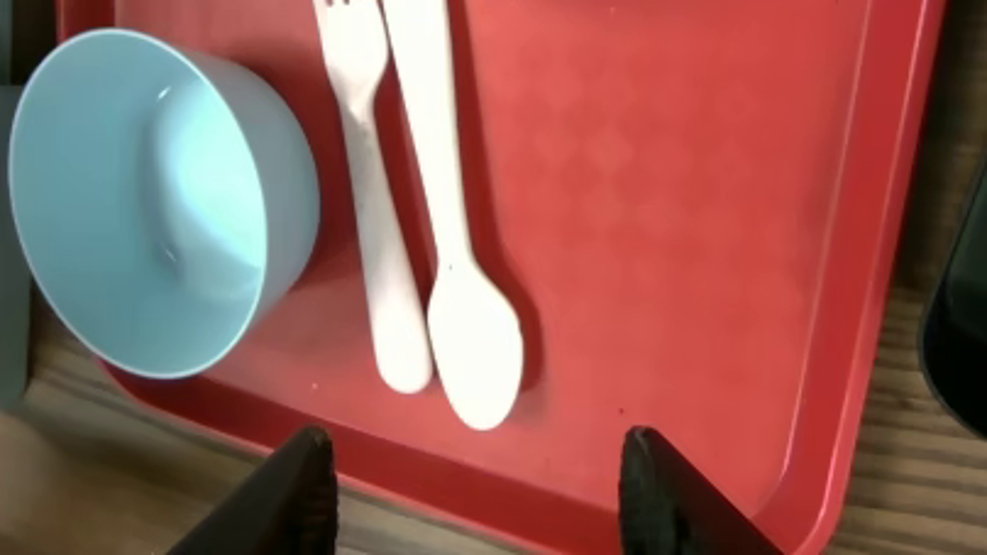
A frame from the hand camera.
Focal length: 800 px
Estimate the straight-line distance from the gripper tips to the white spoon at 475,328.
about 16.6 centimetres

